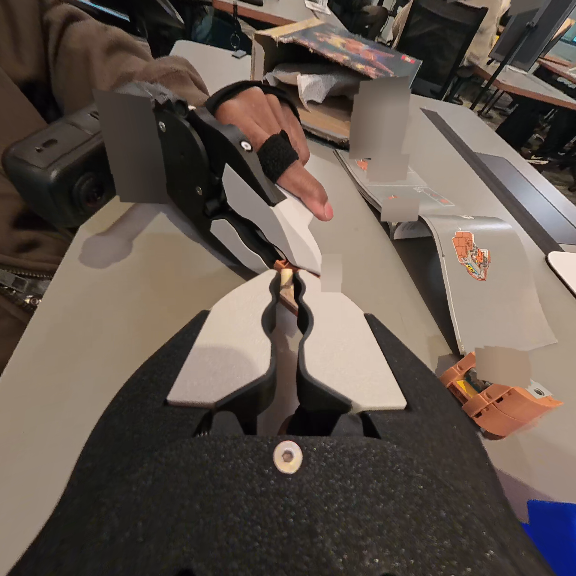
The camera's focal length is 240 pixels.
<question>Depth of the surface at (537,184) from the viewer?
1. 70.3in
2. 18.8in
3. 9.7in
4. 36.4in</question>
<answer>2</answer>
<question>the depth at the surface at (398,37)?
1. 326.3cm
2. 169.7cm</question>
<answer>2</answer>
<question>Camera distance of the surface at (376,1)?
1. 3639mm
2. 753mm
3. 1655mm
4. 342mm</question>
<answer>1</answer>
